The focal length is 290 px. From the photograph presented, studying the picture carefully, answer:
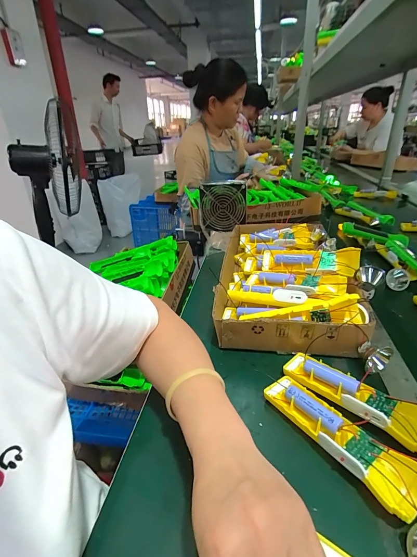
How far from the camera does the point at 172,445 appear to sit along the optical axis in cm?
31.6

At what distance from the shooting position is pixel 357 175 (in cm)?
192.5

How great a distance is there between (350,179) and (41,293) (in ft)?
7.139

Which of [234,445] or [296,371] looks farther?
[296,371]

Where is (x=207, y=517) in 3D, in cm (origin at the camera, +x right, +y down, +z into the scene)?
(0.0, 14.7, 18.0)

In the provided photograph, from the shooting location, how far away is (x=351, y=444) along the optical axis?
281mm

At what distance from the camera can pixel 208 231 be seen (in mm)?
781

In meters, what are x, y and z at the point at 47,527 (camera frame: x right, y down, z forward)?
(-0.099, 0.153, 0.179)

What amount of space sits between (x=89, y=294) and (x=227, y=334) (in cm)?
21.7

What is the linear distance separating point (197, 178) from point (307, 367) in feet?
3.300

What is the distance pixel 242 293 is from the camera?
1.544 feet

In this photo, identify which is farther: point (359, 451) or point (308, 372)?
point (308, 372)

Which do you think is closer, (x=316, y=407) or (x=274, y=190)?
(x=316, y=407)

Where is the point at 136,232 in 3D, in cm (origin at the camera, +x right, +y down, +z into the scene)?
(-50.7, -32.4, 205.0)

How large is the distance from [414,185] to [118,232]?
2.260 meters

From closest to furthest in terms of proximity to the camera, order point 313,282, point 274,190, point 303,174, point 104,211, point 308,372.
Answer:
point 308,372
point 313,282
point 274,190
point 303,174
point 104,211

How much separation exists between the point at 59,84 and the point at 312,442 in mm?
2898

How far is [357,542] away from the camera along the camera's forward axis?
243 mm

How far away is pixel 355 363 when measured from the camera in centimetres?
41.6

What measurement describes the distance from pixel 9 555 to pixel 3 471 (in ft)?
0.141

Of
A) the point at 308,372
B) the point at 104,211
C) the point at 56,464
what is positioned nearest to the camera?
the point at 56,464

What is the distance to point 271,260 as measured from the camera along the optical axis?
0.532 metres

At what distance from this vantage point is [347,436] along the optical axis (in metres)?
0.291
